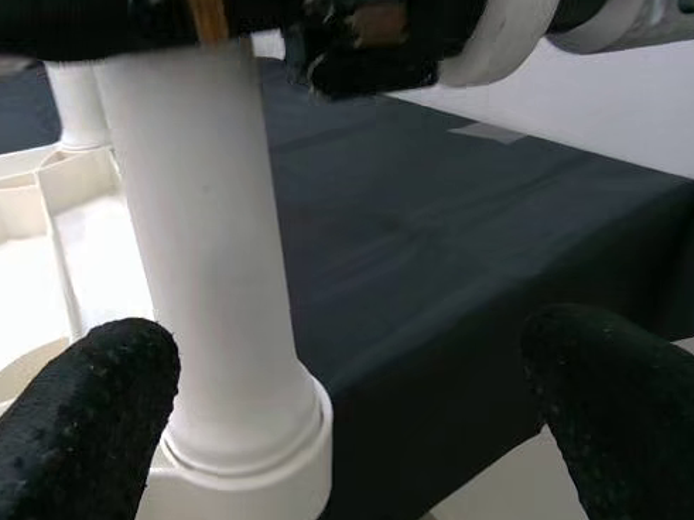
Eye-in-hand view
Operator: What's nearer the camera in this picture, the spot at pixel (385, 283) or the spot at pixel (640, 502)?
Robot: The spot at pixel (640, 502).
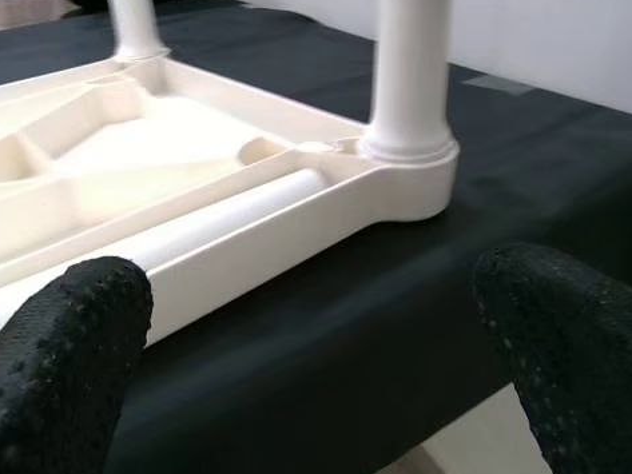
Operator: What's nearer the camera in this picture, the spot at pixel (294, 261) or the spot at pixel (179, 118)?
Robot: The spot at pixel (294, 261).
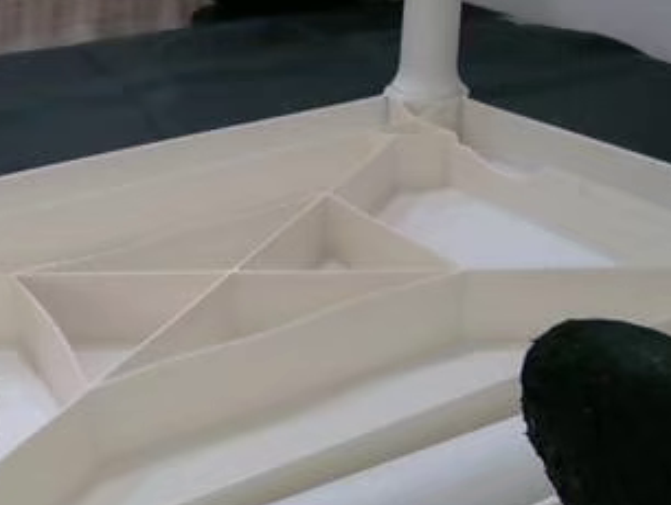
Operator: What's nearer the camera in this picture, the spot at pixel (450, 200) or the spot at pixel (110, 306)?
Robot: The spot at pixel (110, 306).
